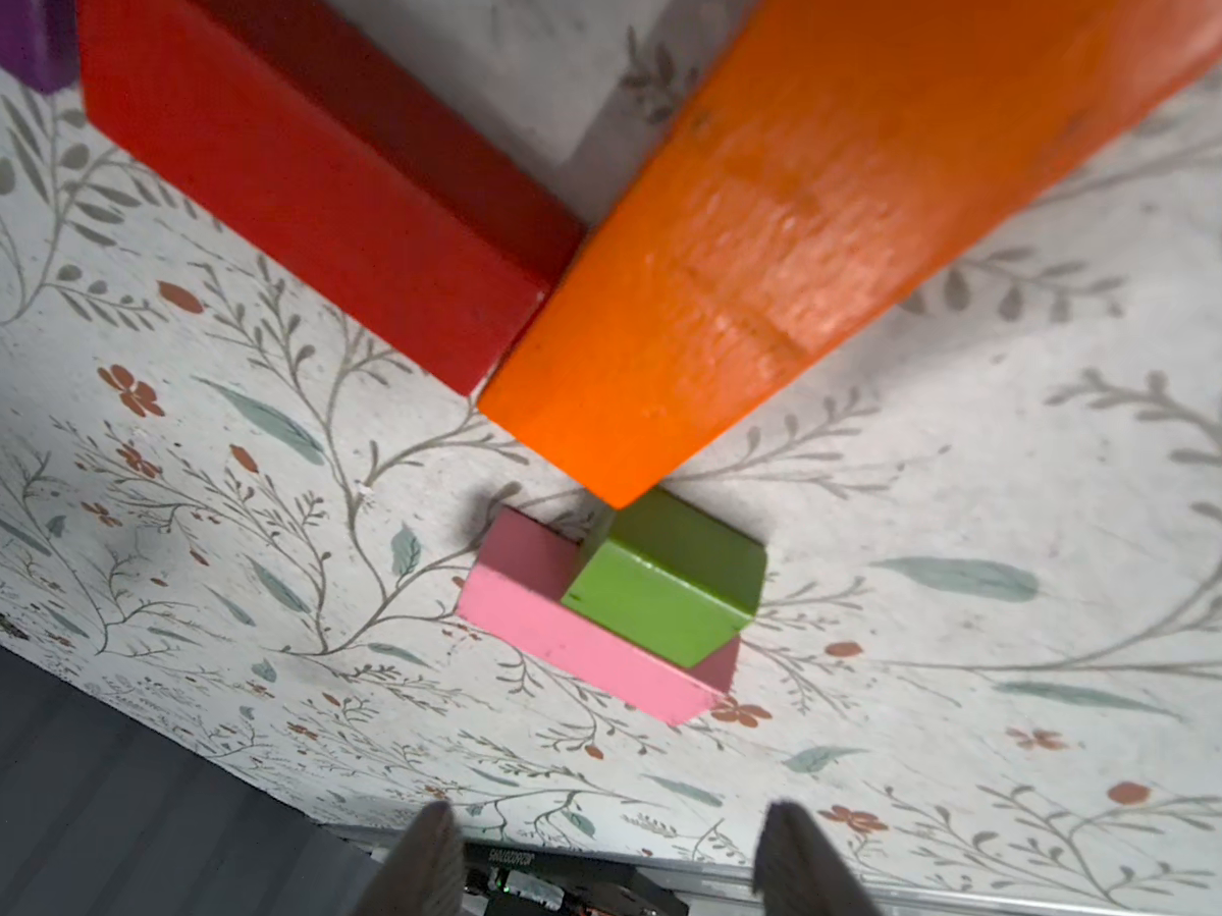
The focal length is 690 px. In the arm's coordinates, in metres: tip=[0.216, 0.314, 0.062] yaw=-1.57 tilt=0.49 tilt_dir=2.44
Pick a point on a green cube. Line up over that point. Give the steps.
Green cube: at (667, 583)
Where the gripper would land: (705, 569)
Offset right in the image ≈ -0.006 m
Offset up in the image ≈ -0.003 m
Image right, in the arm's axes = (cos(yaw), sin(yaw)) = (cos(-1.57), sin(-1.57)) = (0.001, -1.000)
Image up, in the arm's axes = (-sin(yaw), cos(yaw)) = (1.000, 0.001)
Move = offset right * image right + offset up * image up = -0.006 * (0.001, -1.000) + (-0.003) * (1.000, 0.001) = (-0.003, 0.006) m
Goal = tip + move = (0.216, 0.314) + (-0.003, 0.006) = (0.213, 0.320) m
Length of the move = sqrt((-0.003)^2 + 0.006^2) = 0.007 m
Lined up to begin with (within 0.02 m)? 0.007 < 0.02, so yes
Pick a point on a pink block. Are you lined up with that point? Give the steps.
Pink block: at (524, 571)
Where the gripper would land: (705, 569)
Offset right in the image ≈ -0.037 m
Offset up in the image ≈ -0.019 m
Image right, in the arm's axes = (cos(yaw), sin(yaw)) = (cos(-1.57), sin(-1.57)) = (0.001, -1.000)
Image up, in the arm's axes = (-sin(yaw), cos(yaw)) = (1.000, 0.001)
Move = offset right * image right + offset up * image up = -0.037 * (0.001, -1.000) + (-0.019) * (1.000, 0.001) = (-0.019, 0.037) m
Goal = tip + move = (0.216, 0.314) + (-0.019, 0.037) = (0.197, 0.351) m
Length of the move = sqrt((-0.019)^2 + 0.037^2) = 0.042 m
Lined up (within 0.02 m)? 0.042 >= 0.02, so no
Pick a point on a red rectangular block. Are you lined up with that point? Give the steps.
Red rectangular block: at (238, 87)
Where the gripper would land: (705, 569)
Offset right in the image ≈ -0.060 m
Offset up in the image ≈ 0.072 m
Image right, in the arm's axes = (cos(yaw), sin(yaw)) = (cos(-1.57), sin(-1.57)) = (0.001, -1.000)
Image up, in the arm's axes = (-sin(yaw), cos(yaw)) = (1.000, 0.001)
Move = offset right * image right + offset up * image up = -0.060 * (0.001, -1.000) + 0.072 * (1.000, 0.001) = (0.072, 0.060) m
Goal = tip + move = (0.216, 0.314) + (0.072, 0.060) = (0.288, 0.374) m
Length of the move = sqrt(0.072^2 + 0.060^2) = 0.094 m
Lined up (within 0.02 m)? 0.094 >= 0.02, so no
